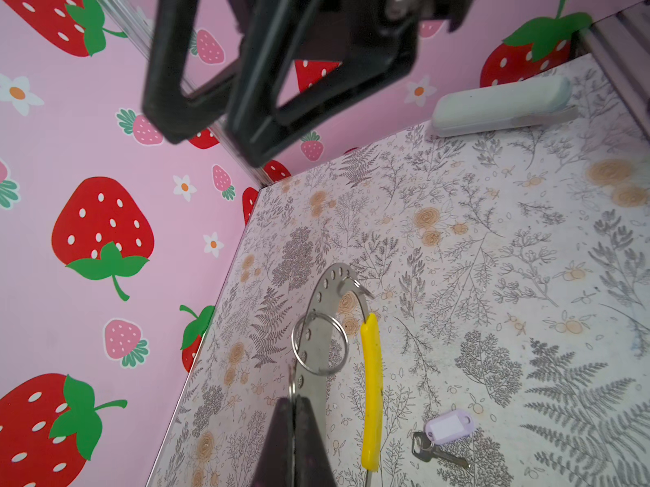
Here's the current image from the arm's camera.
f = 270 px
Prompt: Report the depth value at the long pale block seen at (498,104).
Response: Approximately 0.468 m.

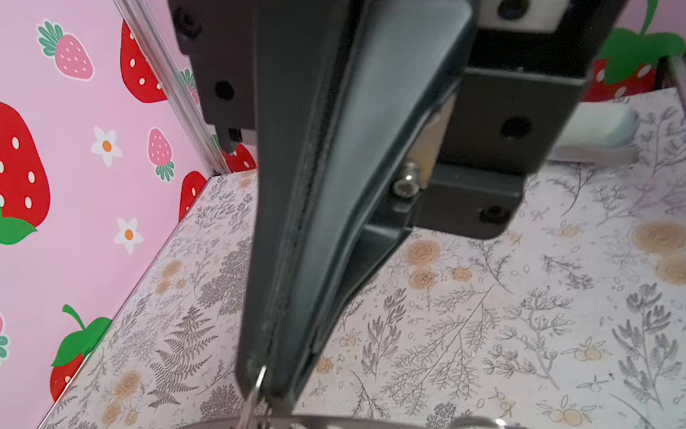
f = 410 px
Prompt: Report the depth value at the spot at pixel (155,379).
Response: Approximately 0.485 m.

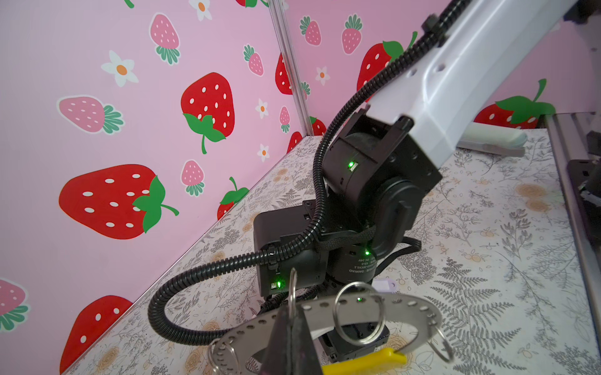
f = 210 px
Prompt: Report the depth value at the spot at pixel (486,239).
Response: Approximately 0.357 m.

